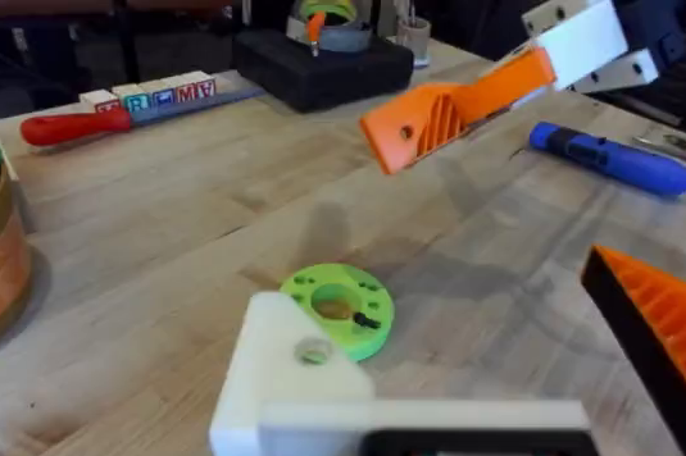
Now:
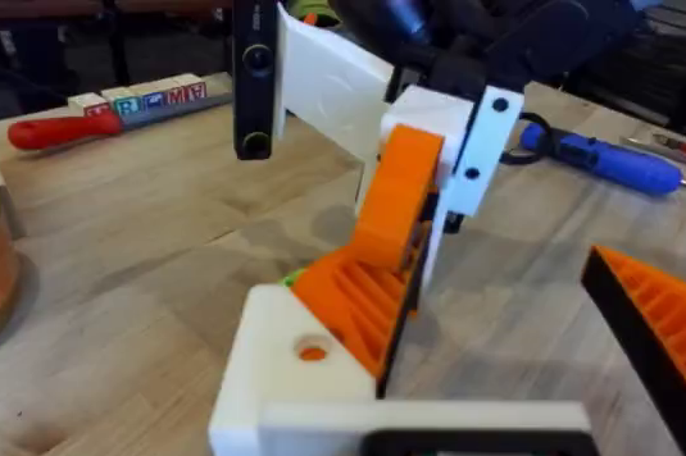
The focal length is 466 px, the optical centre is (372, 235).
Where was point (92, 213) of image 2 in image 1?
[104, 208]
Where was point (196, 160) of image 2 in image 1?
[206, 157]
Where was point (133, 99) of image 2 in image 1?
[144, 96]
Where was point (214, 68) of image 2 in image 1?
[224, 66]
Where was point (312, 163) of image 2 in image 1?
[321, 161]
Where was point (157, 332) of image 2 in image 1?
[166, 327]
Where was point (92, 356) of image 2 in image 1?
[103, 350]
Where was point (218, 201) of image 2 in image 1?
[228, 198]
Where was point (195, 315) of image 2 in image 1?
[204, 311]
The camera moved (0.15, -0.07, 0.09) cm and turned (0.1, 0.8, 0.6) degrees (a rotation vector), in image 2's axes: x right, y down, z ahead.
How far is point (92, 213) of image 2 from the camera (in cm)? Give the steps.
Same point in image 1: (104, 208)
Lens distortion: small
Corrected for the turn = (104, 208) rotated by (-0.1, -0.8, -0.6) degrees = (95, 211)
Parallax in x = 95 - 92 = 3 px, too small to triangulate
Depth by eye ≈ 42.1 cm
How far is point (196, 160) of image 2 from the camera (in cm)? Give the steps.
Same point in image 1: (206, 157)
Lens distortion: small
Corrected for the turn = (206, 157) rotated by (-0.1, -0.8, -0.6) degrees = (198, 159)
Parallax in x = 198 - 196 = 2 px, too small to triangulate
Depth by eye ≈ 51.5 cm
